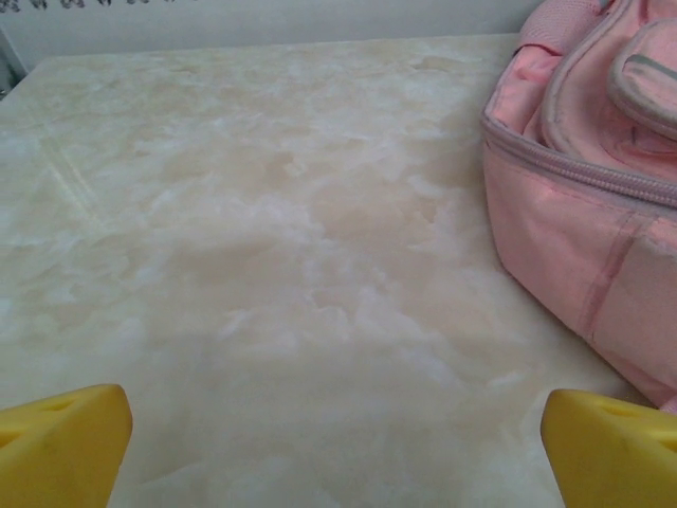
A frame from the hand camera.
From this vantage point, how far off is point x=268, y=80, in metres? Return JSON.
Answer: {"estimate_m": 0.345}
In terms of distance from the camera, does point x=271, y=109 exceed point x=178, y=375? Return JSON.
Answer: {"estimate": true}
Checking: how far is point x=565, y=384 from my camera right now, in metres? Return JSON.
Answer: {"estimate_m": 0.164}
